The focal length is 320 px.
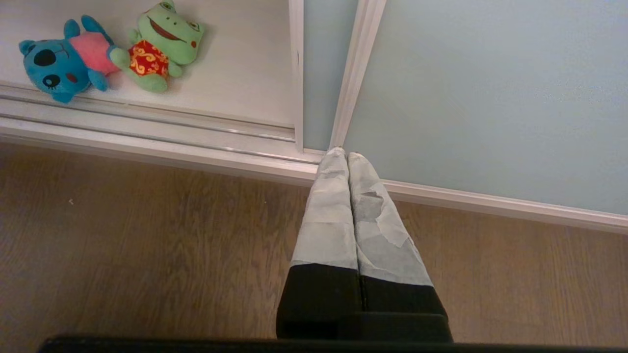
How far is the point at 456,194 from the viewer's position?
66.7cm

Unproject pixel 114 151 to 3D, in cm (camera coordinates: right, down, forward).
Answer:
(-45.6, -6.0, 70.7)

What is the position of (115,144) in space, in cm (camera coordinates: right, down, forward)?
(-42.6, -7.0, 66.4)

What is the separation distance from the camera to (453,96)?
361 mm

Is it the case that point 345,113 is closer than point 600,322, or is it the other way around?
point 345,113

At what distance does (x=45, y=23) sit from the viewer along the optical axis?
0.723 metres

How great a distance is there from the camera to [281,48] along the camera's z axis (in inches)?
28.75

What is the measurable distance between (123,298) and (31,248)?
229 millimetres

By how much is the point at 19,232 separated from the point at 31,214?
0.041 meters

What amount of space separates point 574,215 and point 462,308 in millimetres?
332

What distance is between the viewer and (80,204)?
27.07 inches

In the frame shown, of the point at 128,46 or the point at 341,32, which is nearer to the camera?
the point at 341,32

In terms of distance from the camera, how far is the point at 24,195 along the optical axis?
68.6 cm

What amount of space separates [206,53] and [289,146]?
0.971ft

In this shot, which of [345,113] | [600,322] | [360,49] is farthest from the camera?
[600,322]

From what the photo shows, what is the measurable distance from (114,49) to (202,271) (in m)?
0.476

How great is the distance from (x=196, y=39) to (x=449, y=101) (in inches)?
22.01

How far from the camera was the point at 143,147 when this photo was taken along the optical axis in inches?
26.07

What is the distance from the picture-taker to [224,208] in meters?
0.704

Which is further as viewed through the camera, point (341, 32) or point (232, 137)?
point (232, 137)

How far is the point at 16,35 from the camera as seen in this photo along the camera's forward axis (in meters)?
0.712

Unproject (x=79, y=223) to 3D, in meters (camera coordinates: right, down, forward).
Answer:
(-0.512, 0.100, 0.675)

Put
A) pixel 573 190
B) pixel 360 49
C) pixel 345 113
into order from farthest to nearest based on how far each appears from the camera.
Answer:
1. pixel 573 190
2. pixel 345 113
3. pixel 360 49
